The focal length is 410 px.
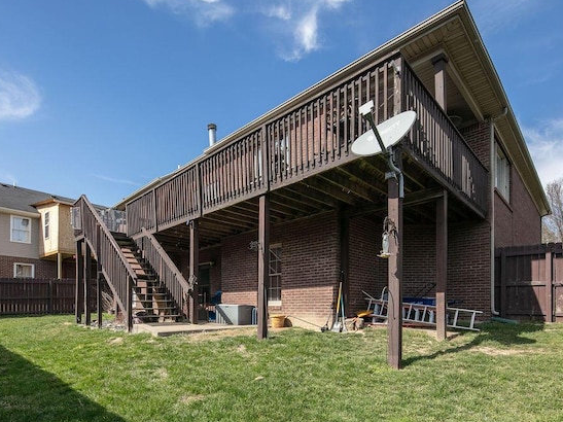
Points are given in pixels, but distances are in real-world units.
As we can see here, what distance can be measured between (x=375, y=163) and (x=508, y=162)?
27.8 ft

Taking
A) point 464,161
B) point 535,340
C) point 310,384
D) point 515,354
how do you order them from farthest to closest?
1. point 464,161
2. point 535,340
3. point 515,354
4. point 310,384

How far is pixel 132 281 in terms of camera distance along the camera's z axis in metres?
8.70

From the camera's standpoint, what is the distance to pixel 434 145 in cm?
689

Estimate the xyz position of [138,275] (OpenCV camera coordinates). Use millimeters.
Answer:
(-3529, 1587, 10336)

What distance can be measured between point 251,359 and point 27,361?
3458mm

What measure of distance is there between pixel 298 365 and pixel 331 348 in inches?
44.0

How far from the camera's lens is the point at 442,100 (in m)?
7.75

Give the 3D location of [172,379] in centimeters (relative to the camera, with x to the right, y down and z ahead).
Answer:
(-132, 204, 507)

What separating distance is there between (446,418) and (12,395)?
15.2 feet

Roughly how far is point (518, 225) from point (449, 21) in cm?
902

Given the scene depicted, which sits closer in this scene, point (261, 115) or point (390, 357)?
point (390, 357)

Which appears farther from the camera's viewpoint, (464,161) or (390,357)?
(464,161)

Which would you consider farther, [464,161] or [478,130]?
[478,130]

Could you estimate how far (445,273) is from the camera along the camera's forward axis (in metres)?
7.23

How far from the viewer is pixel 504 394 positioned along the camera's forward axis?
4.25 meters

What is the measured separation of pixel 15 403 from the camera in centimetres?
449

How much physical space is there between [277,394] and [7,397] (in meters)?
3.03

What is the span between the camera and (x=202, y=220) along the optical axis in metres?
10.5

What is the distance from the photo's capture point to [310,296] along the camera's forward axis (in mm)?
9591

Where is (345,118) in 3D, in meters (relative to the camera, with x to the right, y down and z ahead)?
(0.95, -1.37, 6.13)

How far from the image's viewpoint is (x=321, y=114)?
675cm

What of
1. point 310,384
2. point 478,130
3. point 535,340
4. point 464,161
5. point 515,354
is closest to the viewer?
point 310,384
